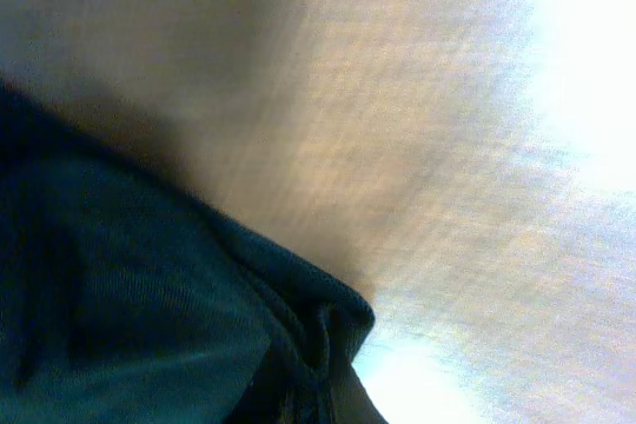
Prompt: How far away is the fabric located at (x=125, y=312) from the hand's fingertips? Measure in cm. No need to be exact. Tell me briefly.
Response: Estimated at 7 centimetres.

